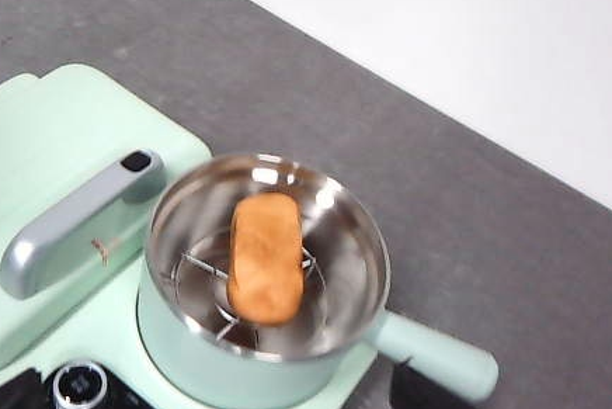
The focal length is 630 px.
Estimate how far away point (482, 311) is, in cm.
57.0
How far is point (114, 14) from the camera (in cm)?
73.9
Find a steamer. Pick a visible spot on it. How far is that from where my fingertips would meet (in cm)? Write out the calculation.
Where the fingertips would meet: pixel (219, 387), depth: about 12.3 cm
Steamer: pixel (239, 371), depth: about 36.9 cm
Forward = object depth - fingertip depth = 36.9 - 12.3 = 24.6 cm
Right of the fingertips: about 1.3 cm
Down from the fingertips: about 5.0 cm
Distance = sqrt(forward^2 + right^2 + down^2) = sqrt(24.6^2 + 1.3^2 + 5.0^2) = 25.1 cm
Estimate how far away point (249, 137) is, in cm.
65.6
